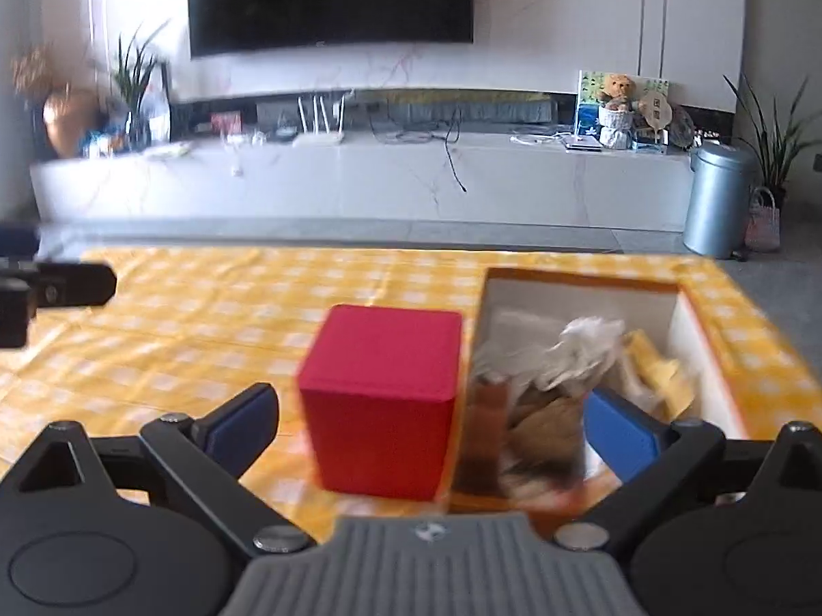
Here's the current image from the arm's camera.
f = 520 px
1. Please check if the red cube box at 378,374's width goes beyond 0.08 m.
Yes
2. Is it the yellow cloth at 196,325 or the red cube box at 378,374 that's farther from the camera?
The yellow cloth
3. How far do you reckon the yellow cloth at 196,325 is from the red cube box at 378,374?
0.373 m
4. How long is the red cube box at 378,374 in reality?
0.158 m
